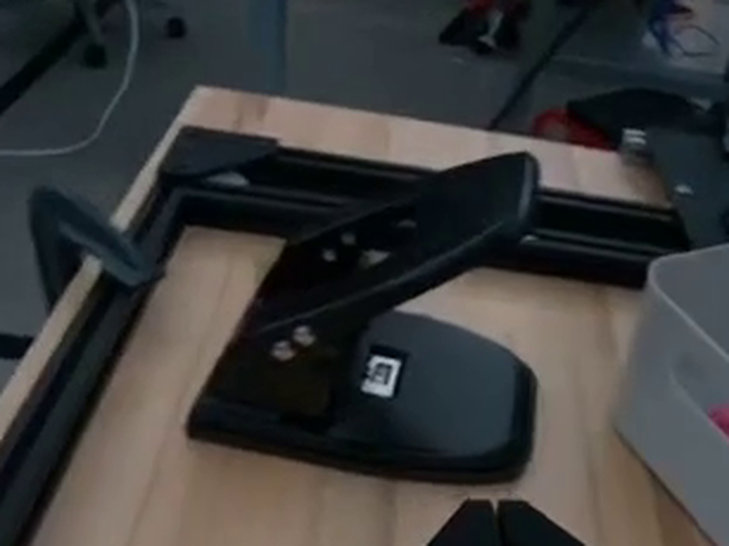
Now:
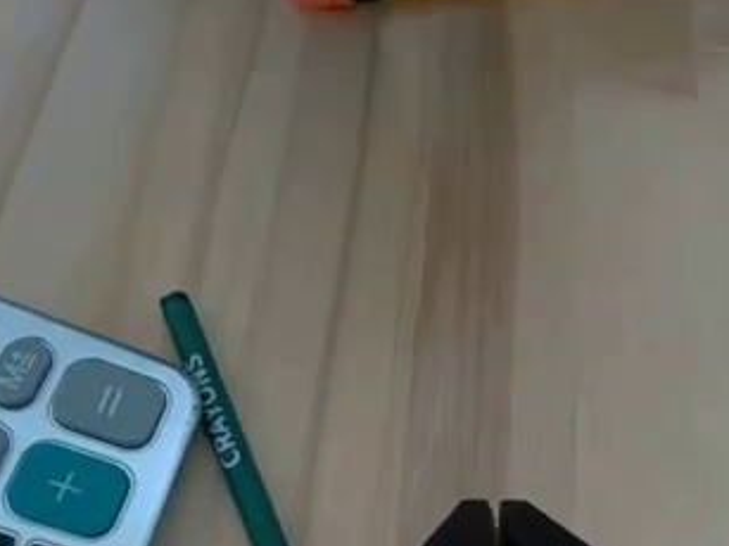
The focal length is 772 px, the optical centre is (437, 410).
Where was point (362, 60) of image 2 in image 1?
out of view
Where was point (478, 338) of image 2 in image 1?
out of view
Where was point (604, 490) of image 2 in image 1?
out of view
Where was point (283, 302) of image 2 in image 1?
out of view
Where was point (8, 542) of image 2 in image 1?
out of view
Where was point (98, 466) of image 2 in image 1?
out of view
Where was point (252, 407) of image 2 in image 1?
out of view
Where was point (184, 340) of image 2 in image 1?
out of view
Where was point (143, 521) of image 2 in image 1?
out of view
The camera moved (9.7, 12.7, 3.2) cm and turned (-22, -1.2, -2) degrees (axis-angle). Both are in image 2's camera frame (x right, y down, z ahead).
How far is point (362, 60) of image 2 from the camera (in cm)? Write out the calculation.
Match in image 1: out of view, so can't triangulate
Depth by eye ≈ 25.3 cm
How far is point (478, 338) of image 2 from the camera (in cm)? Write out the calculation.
Match in image 1: out of view, so can't triangulate
Depth by eye ≈ 21.8 cm
